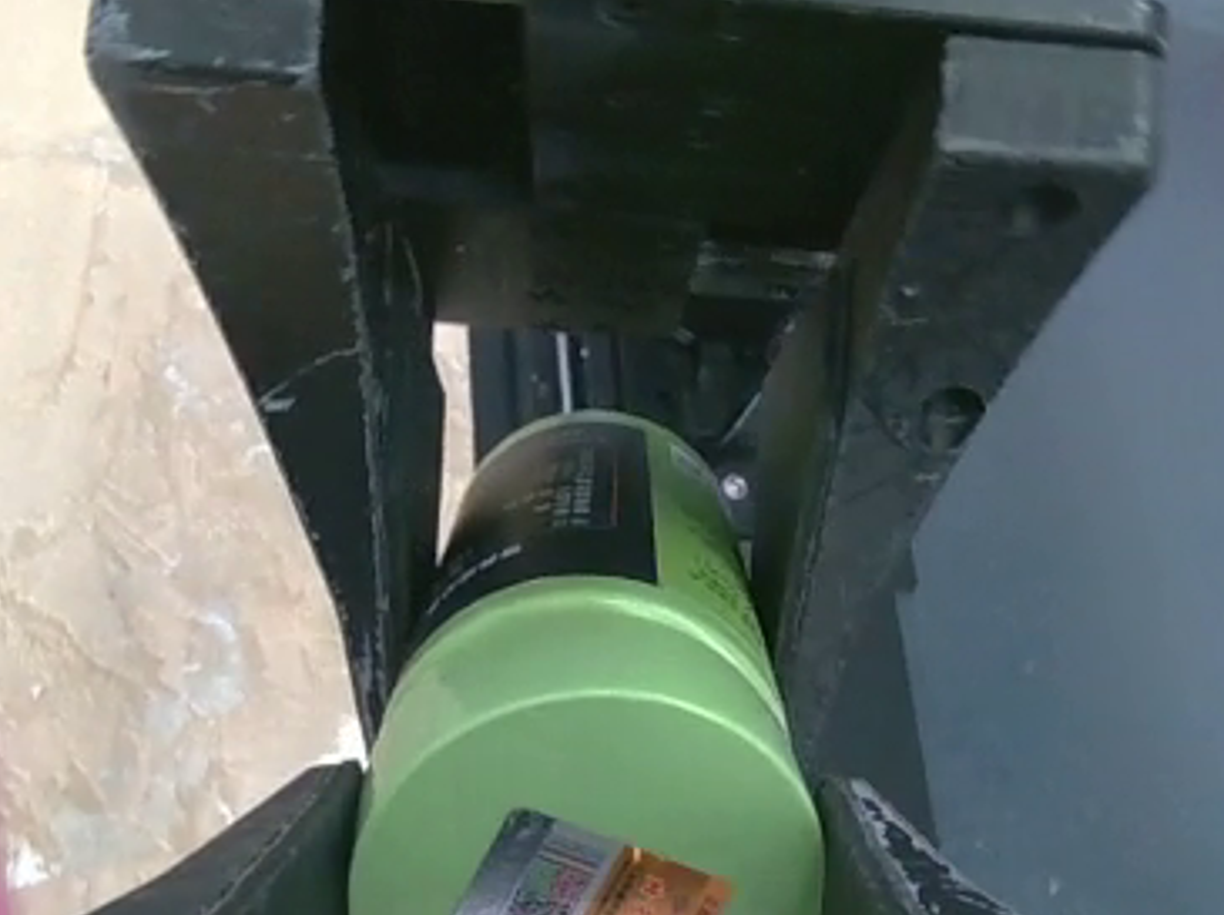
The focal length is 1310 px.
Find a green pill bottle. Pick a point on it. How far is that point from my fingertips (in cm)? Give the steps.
Where the fingertips would meet: pixel (586, 806), depth ≈ 14.8 cm
Green pill bottle: pixel (588, 849), depth ≈ 13.2 cm
Ahead = object depth − fingertip depth = 13.2 − 14.8 = -1.6 cm
Right of the fingertips ≈ 0.1 cm
Down from the fingertips ≈ 0.2 cm
Total distance = √(ahead² + right² + down²) = √((-1.6)² + 0.1² + 0.2²) = 1.6 cm
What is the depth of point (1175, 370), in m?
0.60
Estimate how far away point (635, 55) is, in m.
0.13
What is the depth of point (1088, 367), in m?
0.57
